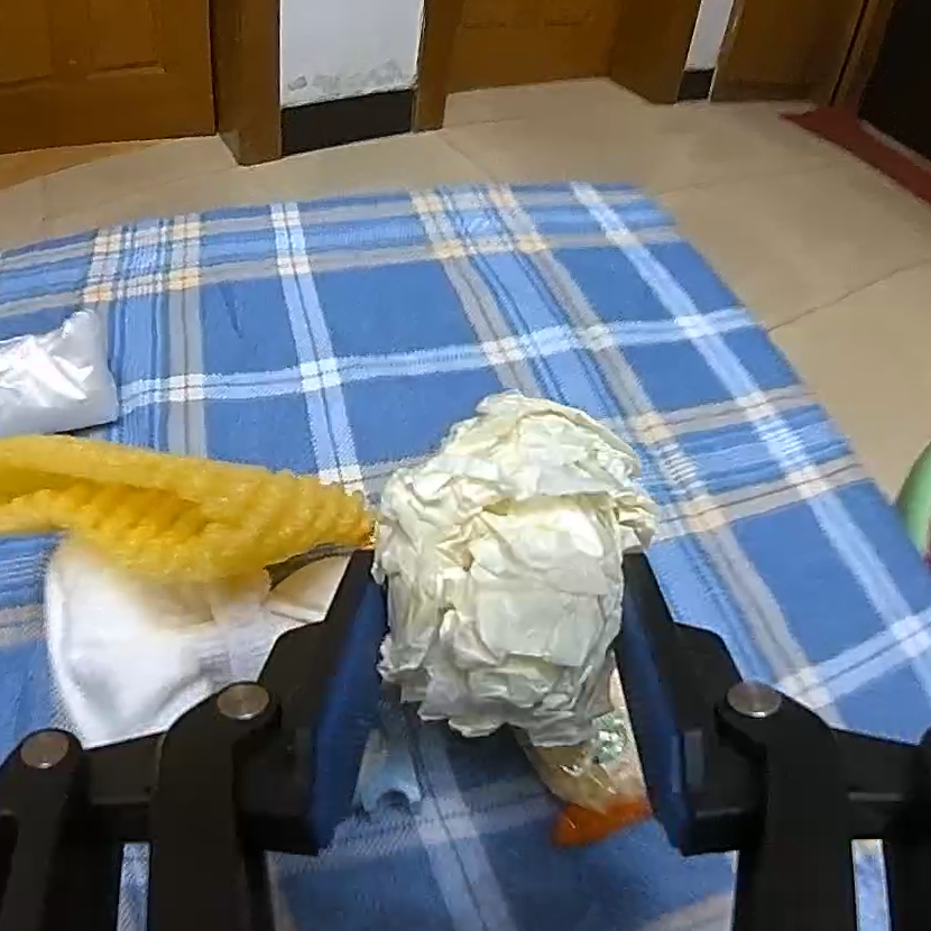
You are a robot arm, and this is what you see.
If the goal is to get the yellow cloth located at (182,521) farther from the photo's vertical midline, should I tap its left or right side?

right

Is the yellow cloth located at (182,521) most distant from the left or right edge of the photo?

right

